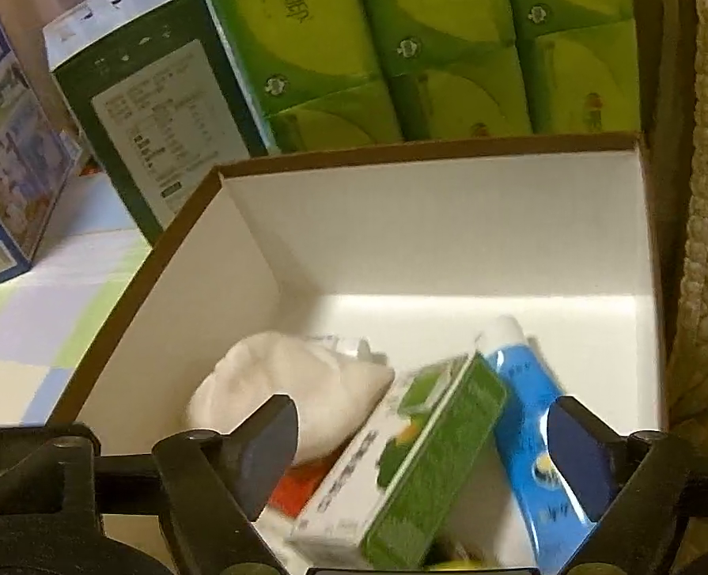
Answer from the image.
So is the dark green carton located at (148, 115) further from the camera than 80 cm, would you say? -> nope
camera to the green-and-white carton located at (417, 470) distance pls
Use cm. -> Estimated at 23.6 cm.
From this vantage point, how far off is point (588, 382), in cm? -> The camera is 30.4 cm from point (588, 382).
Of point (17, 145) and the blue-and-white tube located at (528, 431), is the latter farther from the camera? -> nope
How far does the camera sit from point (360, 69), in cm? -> Depth: 33.4 cm.
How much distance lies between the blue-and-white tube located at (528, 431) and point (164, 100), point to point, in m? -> Best guess: 0.342 m.
